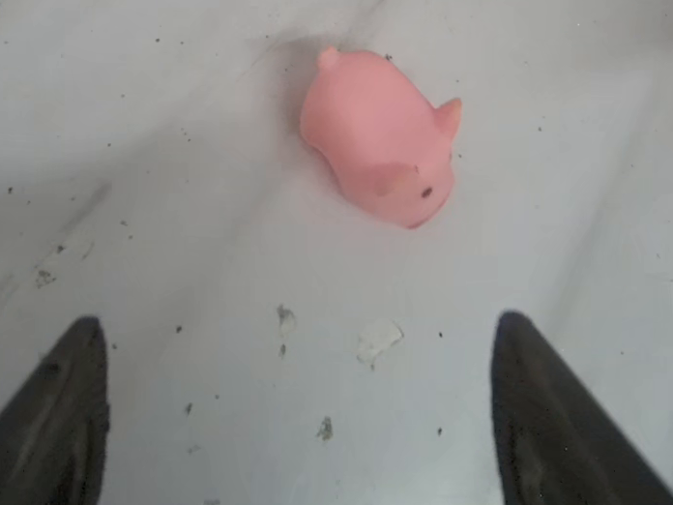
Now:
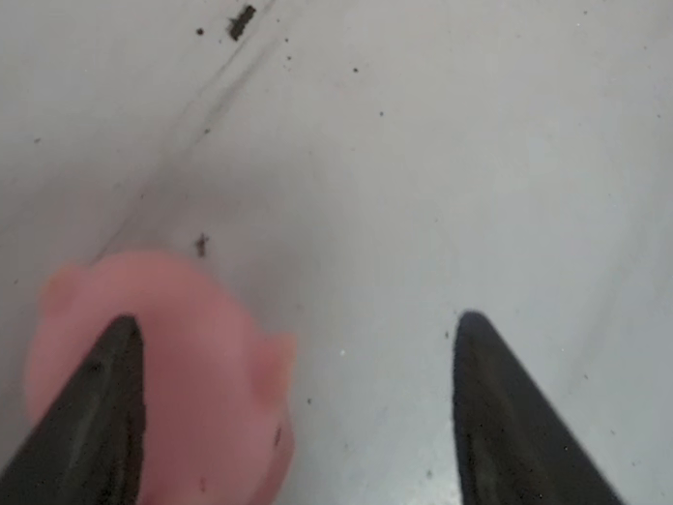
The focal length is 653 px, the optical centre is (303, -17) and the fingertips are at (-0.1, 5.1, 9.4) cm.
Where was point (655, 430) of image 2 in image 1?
out of view
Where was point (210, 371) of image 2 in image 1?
[412, 115]
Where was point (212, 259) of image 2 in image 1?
[395, 66]
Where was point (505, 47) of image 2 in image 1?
out of view
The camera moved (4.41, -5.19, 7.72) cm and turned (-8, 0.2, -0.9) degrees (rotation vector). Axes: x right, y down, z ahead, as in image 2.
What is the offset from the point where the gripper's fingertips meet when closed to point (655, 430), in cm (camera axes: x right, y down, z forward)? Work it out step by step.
Match in image 1: out of view, so can't triangulate
Depth ≈ 14.0 cm
Right of the camera ≈ 7.6 cm
Down from the camera ≈ 9.0 cm
From the fingertips = (right, down, depth) - fingertips = (7.6, 9.0, 14.0) - (-0.1, 5.1, 9.4) = (7.7, 3.9, 4.6) cm
Would the fingertips close on that exact spot? no
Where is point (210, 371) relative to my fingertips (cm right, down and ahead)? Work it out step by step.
Match in image 1: (412, 115)
Lens distortion: small
Without the rotation = (412, 115) rotated by (8, -0.2, 0.9) degrees = (406, 24)
Parallax in y = 24 - 371 = -347 px
Pixels from centre = 24 - (-17) = 41 px
Depth = (focal length * move down - pixels from centre * move ahead) / parallax = (653 * (-5.19) - 41 * 7.72) / (-347) = (-3389.07 - 316.52) / (-347) = -3705.59 / (-347) = 10.7 cm
Right of the camera ≈ -1.5 cm
Down from the camera ≈ 6.0 cm
From the fingertips = (right, down, depth) - fingertips = (-1.5, 6.0, 10.7) - (-0.1, 5.1, 9.4) = (-1.4, 0.9, 1.3) cm
Would the fingertips close on that exact spot? maybe
